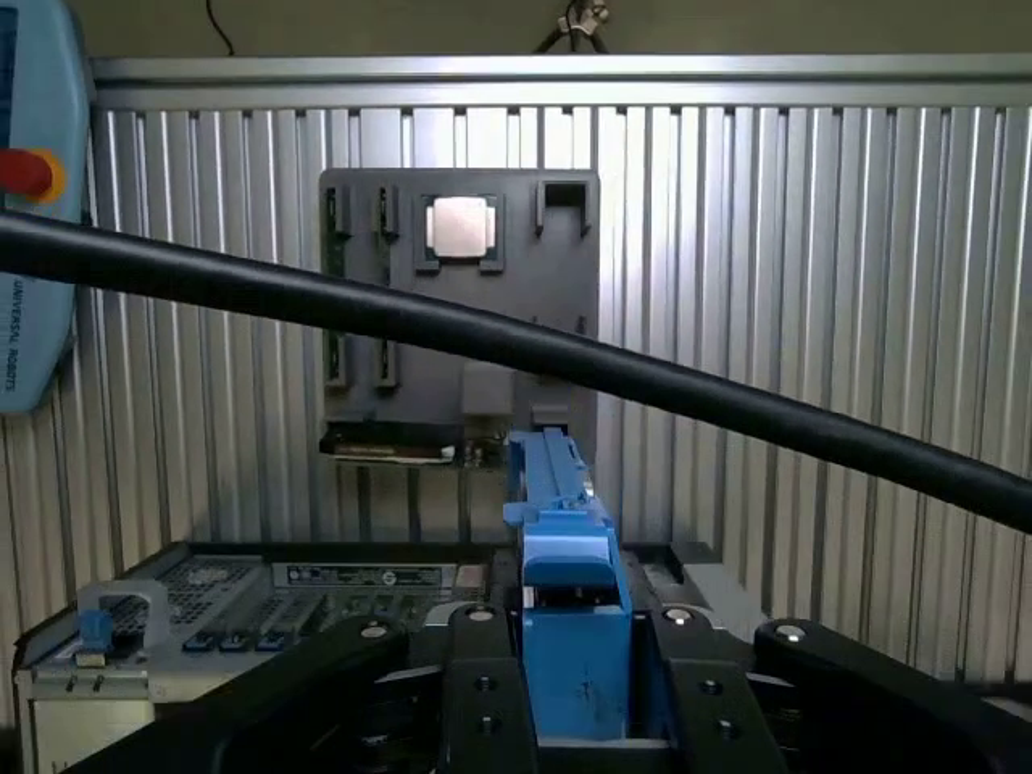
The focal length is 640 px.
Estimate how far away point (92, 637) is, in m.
0.34
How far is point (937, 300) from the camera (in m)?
0.48
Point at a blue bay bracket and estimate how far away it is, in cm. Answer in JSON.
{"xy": [574, 584], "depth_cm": 11.9}
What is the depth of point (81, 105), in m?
0.43
